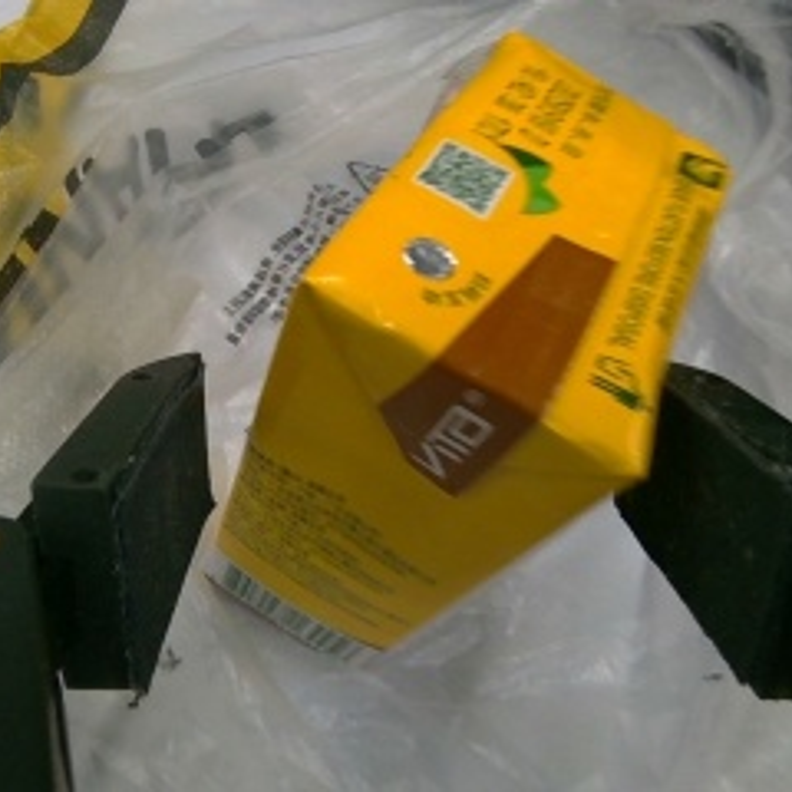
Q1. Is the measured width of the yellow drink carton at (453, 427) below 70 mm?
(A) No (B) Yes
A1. (B)

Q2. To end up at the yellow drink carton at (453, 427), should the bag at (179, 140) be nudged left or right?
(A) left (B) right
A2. (B)

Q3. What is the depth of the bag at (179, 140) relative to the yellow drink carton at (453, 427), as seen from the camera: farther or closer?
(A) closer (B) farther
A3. (B)

